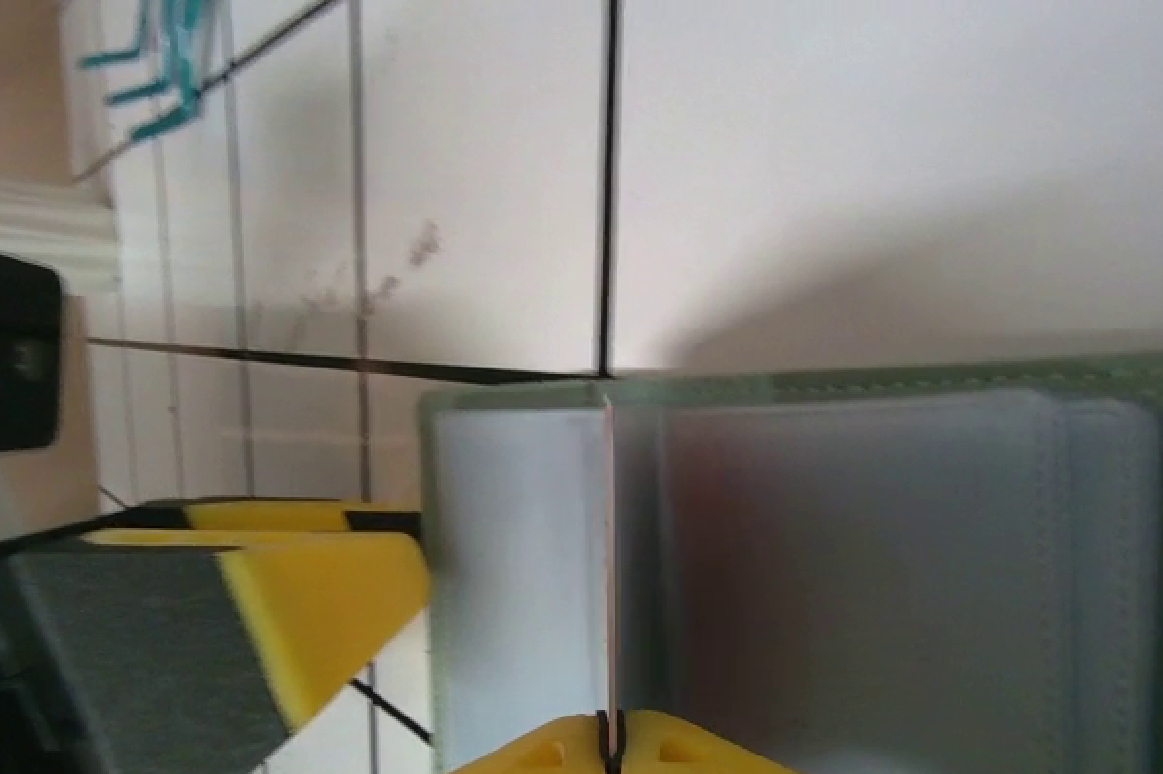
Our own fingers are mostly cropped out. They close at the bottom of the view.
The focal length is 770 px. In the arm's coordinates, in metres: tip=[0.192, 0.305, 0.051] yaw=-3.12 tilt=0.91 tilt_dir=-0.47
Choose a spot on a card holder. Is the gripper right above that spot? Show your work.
Card holder: at (912, 585)
Spot straight below the gripper: (792, 688)
Offset right in the picture ≈ 0.019 m
Offset up in the picture ≈ 0.019 m
Picture right, in the arm's axes = (cos(yaw), sin(yaw)) = (cos(-3.12), sin(-3.12)) = (-1.000, -0.022)
Picture up, in the arm's axes = (-sin(yaw), cos(yaw)) = (0.022, -1.000)
Move = offset right · picture right + offset up · picture up = 0.019 · (-1.000, -0.022) + 0.019 · (0.022, -1.000) = (-0.019, -0.019) m
Target = tip + move = (0.192, 0.305) + (-0.019, -0.019) = (0.173, 0.286) m
Distance to move = √((-0.019)² + (-0.019)²) = 0.027 m
Lined up (within 0.02 m)? 0.027 ≥ 0.02, so no
